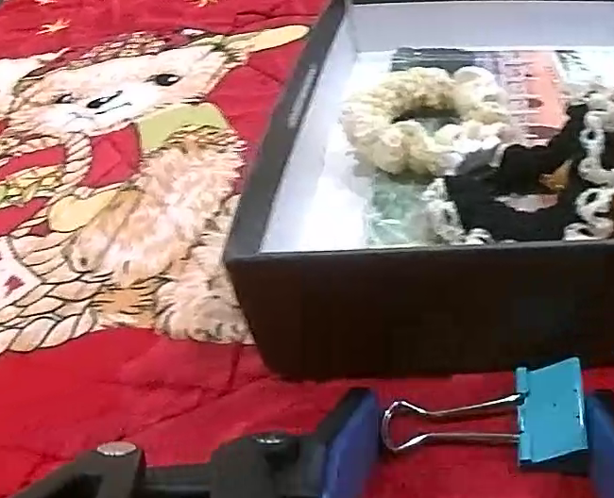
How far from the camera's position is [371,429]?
135mm

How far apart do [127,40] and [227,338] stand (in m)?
0.30

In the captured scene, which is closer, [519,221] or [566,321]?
[566,321]

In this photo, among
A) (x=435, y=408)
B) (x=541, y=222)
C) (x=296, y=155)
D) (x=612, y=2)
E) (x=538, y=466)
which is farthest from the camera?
(x=612, y=2)

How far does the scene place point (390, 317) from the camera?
16.6 cm

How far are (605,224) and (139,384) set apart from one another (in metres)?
0.14

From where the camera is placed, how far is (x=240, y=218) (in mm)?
181

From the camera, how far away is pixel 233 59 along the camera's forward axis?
374 millimetres

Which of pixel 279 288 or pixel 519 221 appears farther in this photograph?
pixel 519 221

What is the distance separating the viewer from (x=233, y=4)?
0.46 meters

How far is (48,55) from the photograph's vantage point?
1.439 ft

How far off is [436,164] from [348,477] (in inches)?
5.22

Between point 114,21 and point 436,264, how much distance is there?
395 millimetres

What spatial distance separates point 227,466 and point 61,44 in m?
0.42

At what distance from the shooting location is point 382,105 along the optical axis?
0.857 ft

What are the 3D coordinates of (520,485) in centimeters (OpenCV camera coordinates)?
(4.6, 5.4, 14.7)

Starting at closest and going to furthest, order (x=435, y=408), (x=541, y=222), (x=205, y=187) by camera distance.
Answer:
1. (x=435, y=408)
2. (x=541, y=222)
3. (x=205, y=187)

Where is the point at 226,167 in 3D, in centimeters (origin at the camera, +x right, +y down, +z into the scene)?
(-3.3, -3.2, 27.9)

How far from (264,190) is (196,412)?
0.06 meters

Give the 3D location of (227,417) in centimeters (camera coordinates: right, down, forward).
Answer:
(-2.2, 4.3, 18.0)

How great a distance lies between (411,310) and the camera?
163mm

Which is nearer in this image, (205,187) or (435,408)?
(435,408)

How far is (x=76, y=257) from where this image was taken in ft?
0.80
